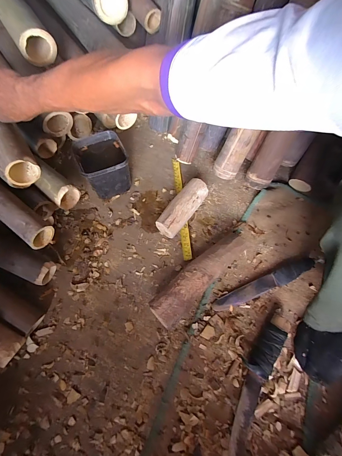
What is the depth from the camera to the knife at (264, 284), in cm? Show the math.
Edges: (215, 311), (312, 258)
Physical size across the view ~ 25.1 cm
Size in pixels = sqrt((312 - 215)**2 + (311 - 258)**2) = 111 px
Focal length ~ 240 px
Distance = focal length * physical size / size in pixels = 240 * 25.1 / 111 = 54.3 cm
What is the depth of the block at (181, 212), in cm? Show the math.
Edges: (202, 180), (161, 234)
Physical size across the view ~ 16.9 cm
Size in pixels = sqrt((202 - 161)**2 + (234 - 180)**2) = 68 px
Distance = focal length * physical size / size in pixels = 240 * 16.9 / 68 = 59.6 cm
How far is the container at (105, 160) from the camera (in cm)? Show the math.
Edges: (91, 134), (117, 195)
Physical size across the view ~ 16.4 cm
Size in pixels = sqrt((117 - 91)**2 + (195 - 134)**2) = 66 px
Distance = focal length * physical size / size in pixels = 240 * 16.4 / 66 = 59.6 cm
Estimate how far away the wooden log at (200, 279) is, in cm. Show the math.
Edges: (240, 235), (157, 320)
Physical size across the view ~ 26.3 cm
Size in pixels = sqrt((240 - 157)**2 + (320 - 235)**2) = 119 px
Distance = focal length * physical size / size in pixels = 240 * 26.3 / 119 = 53.0 cm
